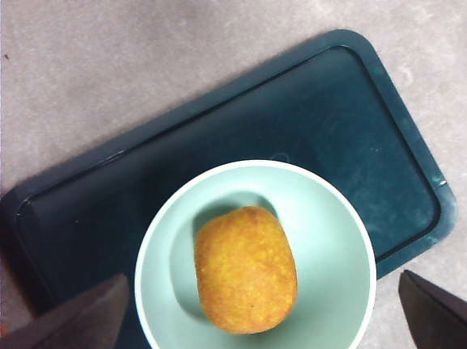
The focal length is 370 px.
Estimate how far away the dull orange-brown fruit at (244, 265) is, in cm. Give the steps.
Physical size ~ 6.9 cm
Opposite edges: (238, 208), (253, 333)
Size in the image = sqrt((253 - 238)**2 + (333 - 208)**2) = 126 px
Depth = focal length * physical size / size in the image = 370 * 6.9 / 126 = 20.3 cm
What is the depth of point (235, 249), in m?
0.20
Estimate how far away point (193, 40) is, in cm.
25.2
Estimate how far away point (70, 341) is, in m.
0.09
